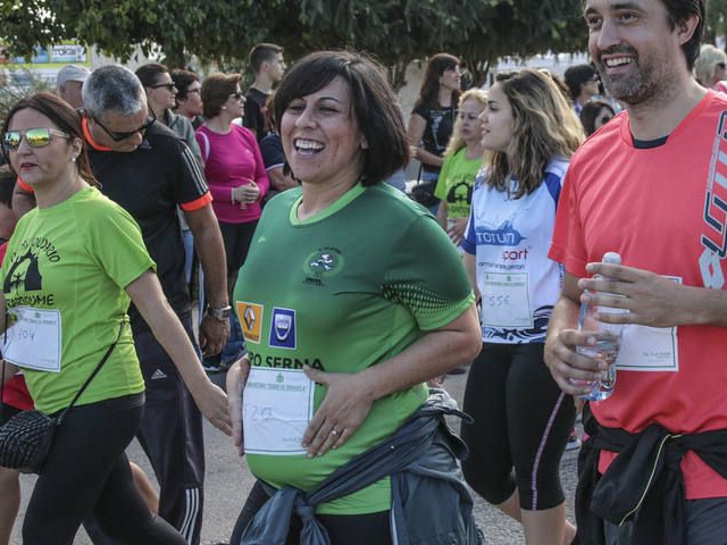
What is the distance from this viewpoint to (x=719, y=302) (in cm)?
239

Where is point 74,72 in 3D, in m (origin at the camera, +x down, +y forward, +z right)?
(-1.32, 7.36, -1.90)

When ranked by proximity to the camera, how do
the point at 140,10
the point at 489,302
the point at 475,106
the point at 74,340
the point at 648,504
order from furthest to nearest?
the point at 140,10 → the point at 475,106 → the point at 489,302 → the point at 74,340 → the point at 648,504

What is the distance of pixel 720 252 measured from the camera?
246 cm

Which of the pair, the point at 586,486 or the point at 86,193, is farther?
the point at 86,193

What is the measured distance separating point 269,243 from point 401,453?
63 centimetres

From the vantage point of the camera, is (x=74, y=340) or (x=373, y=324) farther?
(x=74, y=340)

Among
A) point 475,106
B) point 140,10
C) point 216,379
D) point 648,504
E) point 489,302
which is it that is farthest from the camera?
point 140,10

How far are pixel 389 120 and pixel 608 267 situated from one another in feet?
2.48

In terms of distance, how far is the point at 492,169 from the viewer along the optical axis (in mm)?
4631

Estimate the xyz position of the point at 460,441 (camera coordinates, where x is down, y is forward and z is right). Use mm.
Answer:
(436, 2880, 251)

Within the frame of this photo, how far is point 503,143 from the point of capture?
4.59 meters

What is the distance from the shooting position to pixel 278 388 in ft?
9.01

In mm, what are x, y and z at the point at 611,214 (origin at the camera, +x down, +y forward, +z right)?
(-138, 2629, 587)

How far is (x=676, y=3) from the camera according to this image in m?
2.53

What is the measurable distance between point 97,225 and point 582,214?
5.58 feet

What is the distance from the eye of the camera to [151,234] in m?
4.75

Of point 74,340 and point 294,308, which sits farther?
point 74,340

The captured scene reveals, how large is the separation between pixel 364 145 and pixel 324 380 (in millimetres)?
617

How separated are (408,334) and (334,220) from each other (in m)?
0.34

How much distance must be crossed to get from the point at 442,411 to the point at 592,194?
0.67m

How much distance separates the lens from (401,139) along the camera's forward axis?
2898mm

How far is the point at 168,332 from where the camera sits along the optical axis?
3577 mm
